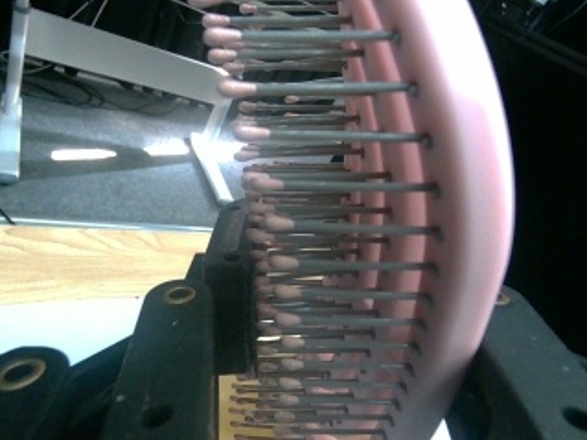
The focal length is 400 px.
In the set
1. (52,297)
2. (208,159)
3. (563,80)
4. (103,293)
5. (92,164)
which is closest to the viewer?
(52,297)

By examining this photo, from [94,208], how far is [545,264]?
4.370 feet

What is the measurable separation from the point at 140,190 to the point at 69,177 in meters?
0.235

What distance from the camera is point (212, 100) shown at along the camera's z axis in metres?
1.668

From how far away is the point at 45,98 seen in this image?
1565mm

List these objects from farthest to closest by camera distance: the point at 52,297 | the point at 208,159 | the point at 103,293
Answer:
the point at 208,159 → the point at 103,293 → the point at 52,297

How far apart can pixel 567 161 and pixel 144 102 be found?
5.714ft

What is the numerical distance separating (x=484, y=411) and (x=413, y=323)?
17 mm

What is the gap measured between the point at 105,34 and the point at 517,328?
158.5cm

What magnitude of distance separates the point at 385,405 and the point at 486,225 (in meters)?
0.041

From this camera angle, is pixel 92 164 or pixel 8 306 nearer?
pixel 8 306

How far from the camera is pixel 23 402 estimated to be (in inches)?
1.98

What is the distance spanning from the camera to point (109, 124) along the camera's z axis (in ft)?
5.402

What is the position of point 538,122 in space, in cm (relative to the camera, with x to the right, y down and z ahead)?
(66.5, -26.6, 111.6)

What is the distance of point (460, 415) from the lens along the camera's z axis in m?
0.071

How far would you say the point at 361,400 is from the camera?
78mm

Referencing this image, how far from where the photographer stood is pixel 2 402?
0.165 feet

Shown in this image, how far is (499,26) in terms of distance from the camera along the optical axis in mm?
1172

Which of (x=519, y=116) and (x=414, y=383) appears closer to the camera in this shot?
(x=414, y=383)

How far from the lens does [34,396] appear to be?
51 millimetres

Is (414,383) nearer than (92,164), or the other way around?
(414,383)

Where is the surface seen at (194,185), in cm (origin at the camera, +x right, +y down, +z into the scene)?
(-40.3, -14.2, 159.9)

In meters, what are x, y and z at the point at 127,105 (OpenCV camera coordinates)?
(-0.777, -0.535, 1.830)
